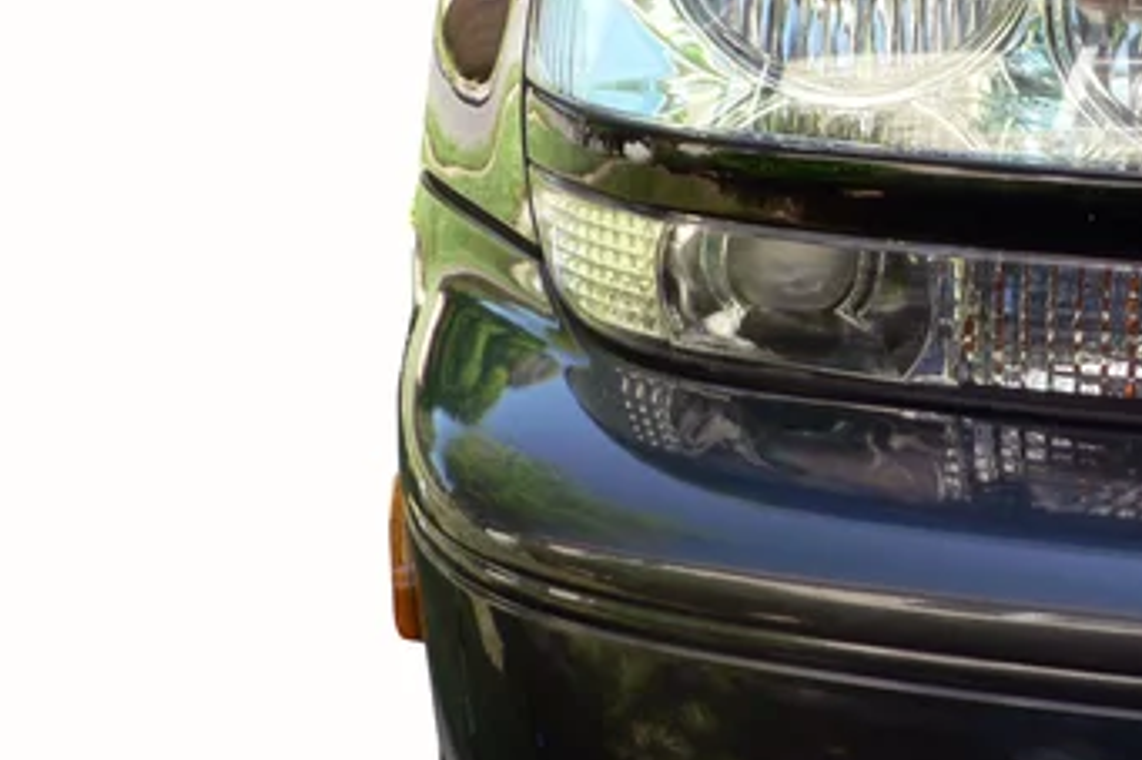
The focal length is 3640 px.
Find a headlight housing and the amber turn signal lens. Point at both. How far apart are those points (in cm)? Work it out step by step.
Headlight housing: pixel (1013, 61), depth ≈ 183.2 cm
Amber turn signal lens: pixel (403, 570), depth ≈ 201.3 cm
Difference in the image plane ≈ 43.7 cm
Depth difference = 201.3 - 183.2 = 18.1 cm
Distance = √(difference in the image plane² + depth difference²) = √(43.7² + 18.1²) = 47.3 cm
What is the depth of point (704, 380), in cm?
183.9
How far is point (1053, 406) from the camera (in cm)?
180.4
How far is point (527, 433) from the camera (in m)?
1.82
